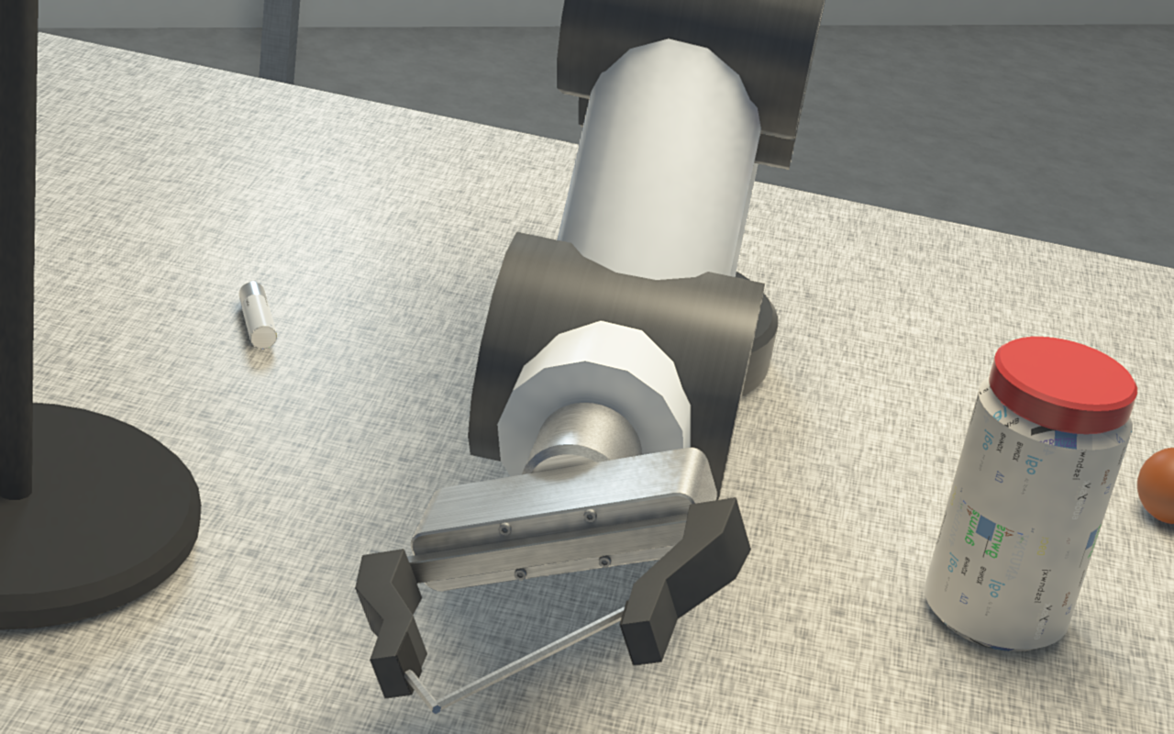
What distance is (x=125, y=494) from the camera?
887 millimetres

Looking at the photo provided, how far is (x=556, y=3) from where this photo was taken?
170.12 inches

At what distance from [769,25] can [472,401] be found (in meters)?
0.208

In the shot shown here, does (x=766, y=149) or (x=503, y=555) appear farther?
(x=766, y=149)

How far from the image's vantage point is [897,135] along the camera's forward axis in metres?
4.074

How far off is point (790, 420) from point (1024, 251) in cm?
31.7

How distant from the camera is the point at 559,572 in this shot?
2.480ft

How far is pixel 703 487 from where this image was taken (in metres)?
0.747

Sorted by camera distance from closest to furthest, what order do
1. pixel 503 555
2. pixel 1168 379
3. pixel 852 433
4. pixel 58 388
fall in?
pixel 503 555 → pixel 58 388 → pixel 852 433 → pixel 1168 379

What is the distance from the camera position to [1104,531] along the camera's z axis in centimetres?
101.5

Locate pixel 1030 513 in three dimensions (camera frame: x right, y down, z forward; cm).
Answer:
(19.4, 6.4, 86.8)

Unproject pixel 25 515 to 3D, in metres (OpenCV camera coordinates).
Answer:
(-0.244, 0.064, 0.862)

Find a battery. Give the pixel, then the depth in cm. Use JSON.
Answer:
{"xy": [258, 315], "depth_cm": 105.5}

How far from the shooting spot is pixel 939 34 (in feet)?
15.372

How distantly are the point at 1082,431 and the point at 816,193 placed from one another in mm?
2932

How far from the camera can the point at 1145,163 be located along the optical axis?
4137mm

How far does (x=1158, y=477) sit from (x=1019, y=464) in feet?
0.605

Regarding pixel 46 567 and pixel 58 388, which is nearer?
pixel 46 567
